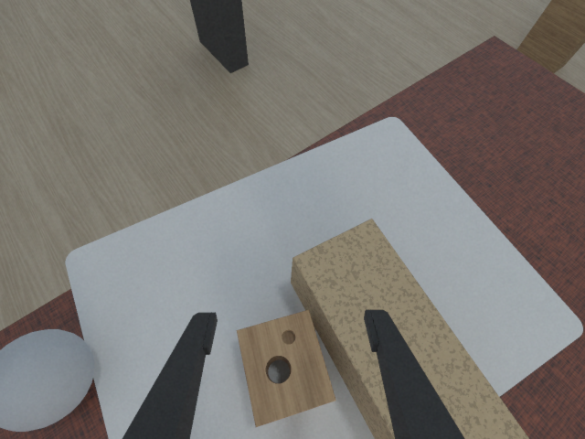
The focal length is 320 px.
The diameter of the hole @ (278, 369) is 18 millimeters.
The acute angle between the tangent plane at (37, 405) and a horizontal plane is 48 degrees.
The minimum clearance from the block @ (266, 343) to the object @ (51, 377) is 109 millimeters.
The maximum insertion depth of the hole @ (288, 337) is 6 millimeters.
